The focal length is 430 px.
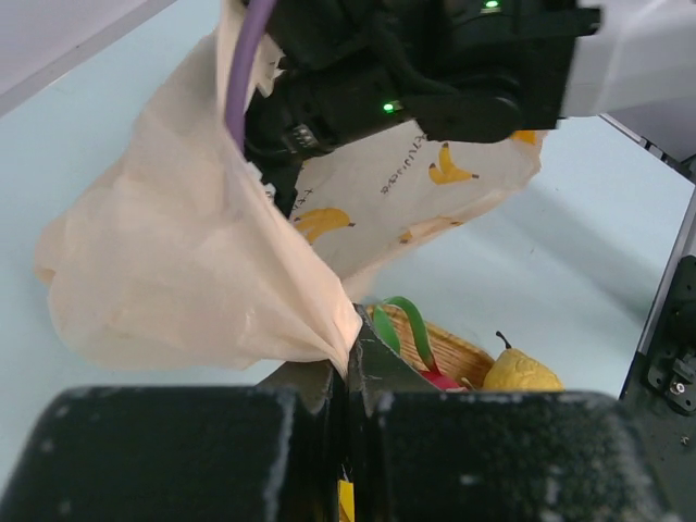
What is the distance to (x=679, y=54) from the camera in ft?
0.585

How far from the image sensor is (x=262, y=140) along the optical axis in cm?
26.8

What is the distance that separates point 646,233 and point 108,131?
66.4 centimetres

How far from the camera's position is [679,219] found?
57.9cm

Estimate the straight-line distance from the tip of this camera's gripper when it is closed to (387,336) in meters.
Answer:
0.262

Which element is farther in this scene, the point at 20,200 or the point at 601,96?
the point at 20,200

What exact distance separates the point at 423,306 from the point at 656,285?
31.8 cm

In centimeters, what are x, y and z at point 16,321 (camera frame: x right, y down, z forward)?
(-29.1, 4.9, 36.5)

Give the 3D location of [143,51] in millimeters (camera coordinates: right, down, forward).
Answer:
(-241, -245, 485)

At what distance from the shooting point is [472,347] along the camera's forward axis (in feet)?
1.388

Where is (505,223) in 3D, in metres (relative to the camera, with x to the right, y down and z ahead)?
(0.185, -0.049, 0.512)

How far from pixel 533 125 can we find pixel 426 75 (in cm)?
5.9

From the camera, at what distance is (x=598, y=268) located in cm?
52.0

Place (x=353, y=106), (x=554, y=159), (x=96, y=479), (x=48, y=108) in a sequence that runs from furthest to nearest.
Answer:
(x=554, y=159), (x=48, y=108), (x=353, y=106), (x=96, y=479)

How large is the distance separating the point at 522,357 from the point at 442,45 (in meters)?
0.283

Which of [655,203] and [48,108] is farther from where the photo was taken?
[655,203]

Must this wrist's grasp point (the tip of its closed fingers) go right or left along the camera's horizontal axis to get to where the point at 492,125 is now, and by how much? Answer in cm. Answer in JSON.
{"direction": "right", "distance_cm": 6.9}

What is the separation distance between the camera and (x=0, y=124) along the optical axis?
1.387 ft

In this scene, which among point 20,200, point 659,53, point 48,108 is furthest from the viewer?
point 48,108

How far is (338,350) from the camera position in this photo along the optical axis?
0.100 meters

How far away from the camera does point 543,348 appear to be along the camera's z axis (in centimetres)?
46.5

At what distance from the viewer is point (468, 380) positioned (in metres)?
0.421

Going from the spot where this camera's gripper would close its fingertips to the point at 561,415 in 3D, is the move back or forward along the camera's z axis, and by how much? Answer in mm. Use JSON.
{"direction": "back", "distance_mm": 116}

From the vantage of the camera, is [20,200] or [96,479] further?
[20,200]

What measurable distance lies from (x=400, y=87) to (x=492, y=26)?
0.049 metres

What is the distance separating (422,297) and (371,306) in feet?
0.206

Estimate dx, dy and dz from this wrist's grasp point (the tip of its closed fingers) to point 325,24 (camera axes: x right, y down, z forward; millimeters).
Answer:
(-10, -130, 47)
